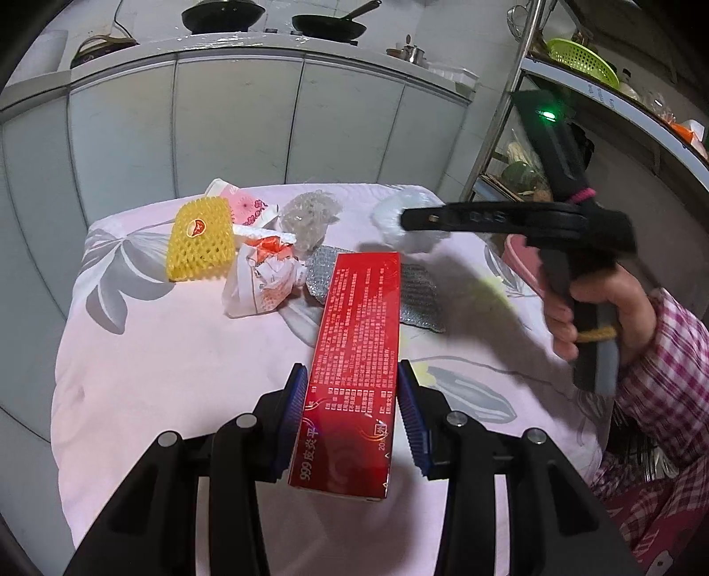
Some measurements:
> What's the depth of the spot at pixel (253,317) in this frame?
196 mm
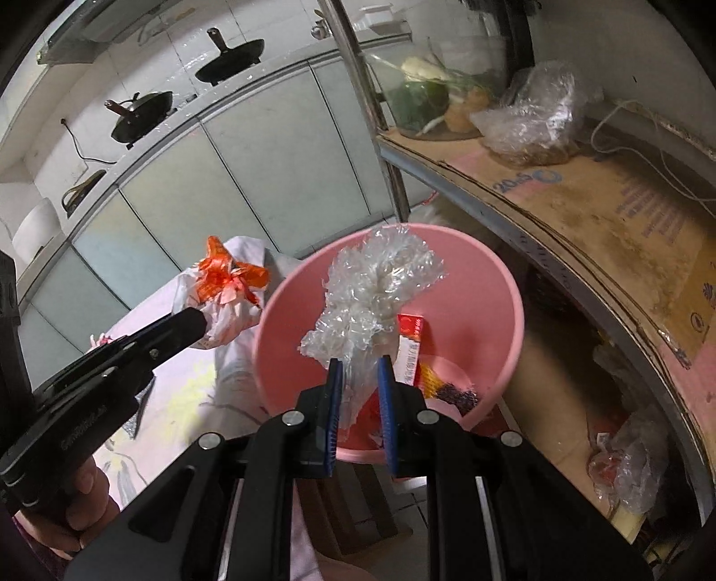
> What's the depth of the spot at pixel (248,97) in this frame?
657 mm
